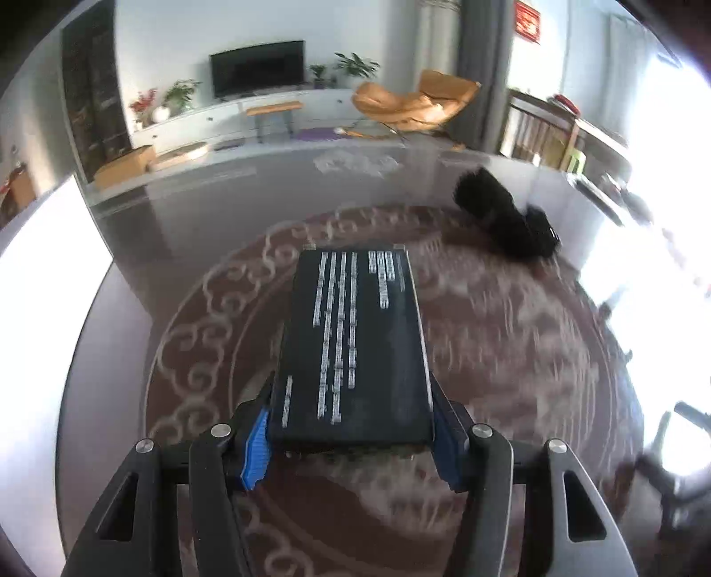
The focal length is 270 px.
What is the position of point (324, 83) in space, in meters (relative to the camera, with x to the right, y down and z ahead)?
(-0.221, -2.103, 1.934)

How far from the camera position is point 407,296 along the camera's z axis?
0.398 feet

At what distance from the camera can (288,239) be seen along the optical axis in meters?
0.21

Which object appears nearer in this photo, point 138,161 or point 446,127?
point 138,161

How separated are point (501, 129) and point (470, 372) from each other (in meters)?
2.57

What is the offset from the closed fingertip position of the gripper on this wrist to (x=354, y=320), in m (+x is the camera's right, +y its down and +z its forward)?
(0.003, -0.029, -0.019)

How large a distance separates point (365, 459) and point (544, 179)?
0.54 meters

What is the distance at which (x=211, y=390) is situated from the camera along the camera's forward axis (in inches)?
5.07

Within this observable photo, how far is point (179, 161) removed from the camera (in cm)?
173.9

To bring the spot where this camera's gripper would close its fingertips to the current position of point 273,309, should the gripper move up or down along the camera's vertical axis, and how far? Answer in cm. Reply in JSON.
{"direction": "up", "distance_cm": 3.3}

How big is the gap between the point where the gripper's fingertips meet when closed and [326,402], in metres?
0.04

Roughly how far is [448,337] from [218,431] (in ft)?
0.43

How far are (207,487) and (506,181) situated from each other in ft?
1.49

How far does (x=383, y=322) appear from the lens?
111 mm

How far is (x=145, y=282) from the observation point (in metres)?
0.18

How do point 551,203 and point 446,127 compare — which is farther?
point 446,127

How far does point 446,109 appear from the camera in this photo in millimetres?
1488

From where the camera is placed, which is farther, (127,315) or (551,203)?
(551,203)

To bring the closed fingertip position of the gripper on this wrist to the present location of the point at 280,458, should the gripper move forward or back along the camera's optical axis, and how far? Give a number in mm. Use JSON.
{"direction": "back", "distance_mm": 22}

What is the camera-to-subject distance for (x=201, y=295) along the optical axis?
17.1 centimetres

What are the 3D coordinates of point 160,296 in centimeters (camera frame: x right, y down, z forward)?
(-14.0, -0.8, 17.0)

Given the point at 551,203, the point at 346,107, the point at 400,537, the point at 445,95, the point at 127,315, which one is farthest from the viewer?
the point at 346,107

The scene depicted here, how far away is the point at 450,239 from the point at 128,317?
10.51 inches

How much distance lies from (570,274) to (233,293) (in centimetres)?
29.4

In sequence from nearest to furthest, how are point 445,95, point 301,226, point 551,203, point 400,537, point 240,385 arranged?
point 400,537 < point 240,385 < point 301,226 < point 551,203 < point 445,95

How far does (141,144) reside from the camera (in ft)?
5.65

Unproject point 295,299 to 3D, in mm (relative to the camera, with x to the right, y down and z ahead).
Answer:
(-23, -3, 121)
